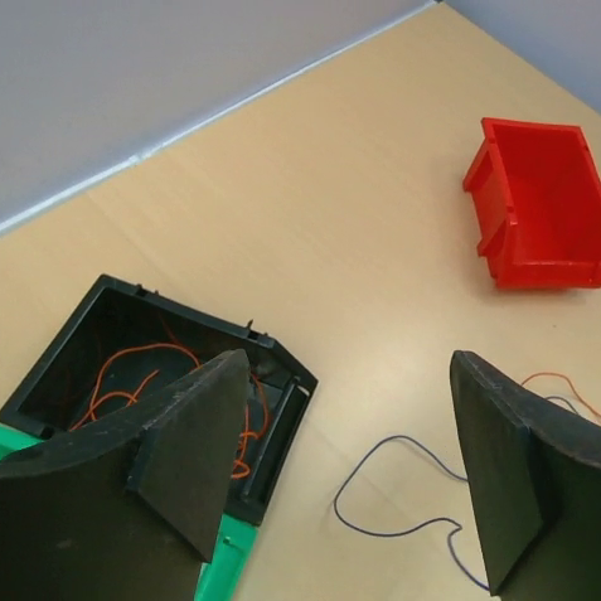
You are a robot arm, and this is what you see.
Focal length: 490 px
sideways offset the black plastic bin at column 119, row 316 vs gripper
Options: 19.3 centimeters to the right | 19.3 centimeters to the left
19.3 centimeters to the left

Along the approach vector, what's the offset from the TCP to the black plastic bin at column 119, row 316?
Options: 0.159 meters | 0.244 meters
0.159 meters

